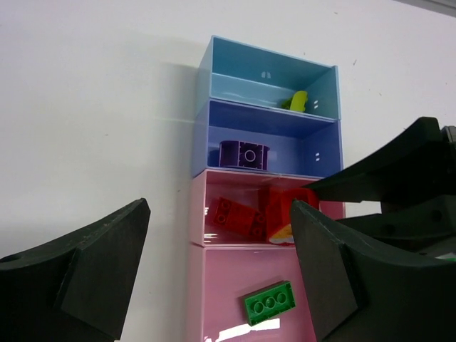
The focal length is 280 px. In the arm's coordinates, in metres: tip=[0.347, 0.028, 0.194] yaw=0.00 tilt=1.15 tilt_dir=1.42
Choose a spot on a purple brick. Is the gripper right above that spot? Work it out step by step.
Purple brick: pixel (243, 154)
Spot straight below the gripper: (172, 226)
Offset right in the image ≈ 0.070 m
Offset up in the image ≈ 0.078 m
Image right, in the arm's axes = (cos(yaw), sin(yaw)) = (cos(0.00), sin(0.00)) = (1.000, 0.000)
Image up, in the arm's axes = (-sin(yaw), cos(yaw)) = (0.000, 1.000)
Move = offset right × image right + offset up × image up = 0.070 × (1.000, 0.000) + 0.078 × (0.000, 1.000) = (0.070, 0.078) m
Goal = tip + move = (0.347, 0.028) + (0.070, 0.078) = (0.417, 0.106) m
Distance to move = √(0.070² + 0.078²) = 0.105 m
Lined up (within 0.02 m)? 0.105 ≥ 0.02, so no
